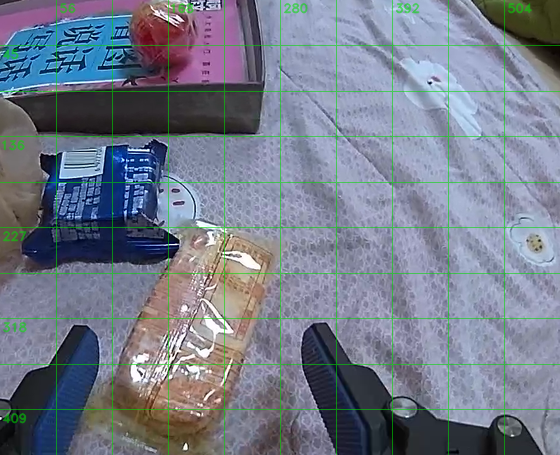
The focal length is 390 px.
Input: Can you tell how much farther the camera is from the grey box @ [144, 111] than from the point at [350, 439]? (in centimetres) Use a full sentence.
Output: Measured from the camera, the grey box @ [144, 111] sits behind the point at [350, 439] by 13.6cm.
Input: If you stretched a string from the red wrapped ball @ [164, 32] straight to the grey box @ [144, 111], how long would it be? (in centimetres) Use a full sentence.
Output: The estimated distance from the grey box @ [144, 111] to the red wrapped ball @ [164, 32] is 5.8cm.
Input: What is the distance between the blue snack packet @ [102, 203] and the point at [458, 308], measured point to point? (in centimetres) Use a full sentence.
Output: The real-world distance between the blue snack packet @ [102, 203] and the point at [458, 308] is approximately 16.7cm.
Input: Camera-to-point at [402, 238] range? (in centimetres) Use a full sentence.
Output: The point at [402, 238] lies at roughly 18.9cm from the camera.
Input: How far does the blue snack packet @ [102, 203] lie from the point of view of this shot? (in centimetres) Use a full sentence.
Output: The blue snack packet @ [102, 203] sits 15.2cm from the camera.
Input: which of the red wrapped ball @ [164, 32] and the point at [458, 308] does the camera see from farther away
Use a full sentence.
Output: Seen from the camera, of the red wrapped ball @ [164, 32] and the point at [458, 308] the further one is the red wrapped ball @ [164, 32].
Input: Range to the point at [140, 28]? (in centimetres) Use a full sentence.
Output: Measured from the camera, the point at [140, 28] is 22.5cm away.
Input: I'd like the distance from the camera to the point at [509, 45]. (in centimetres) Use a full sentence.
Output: From the viewpoint of this photo, the point at [509, 45] is 39.4cm away.
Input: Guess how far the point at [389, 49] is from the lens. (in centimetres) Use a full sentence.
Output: From the viewpoint of this photo, the point at [389, 49] is 31.5cm away.
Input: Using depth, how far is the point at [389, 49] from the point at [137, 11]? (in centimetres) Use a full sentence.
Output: The vector from the point at [389, 49] to the point at [137, 11] has a length of 21.6cm.
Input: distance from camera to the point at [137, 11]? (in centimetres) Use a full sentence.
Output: Seen from the camera, the point at [137, 11] lies at a depth of 23.0cm.
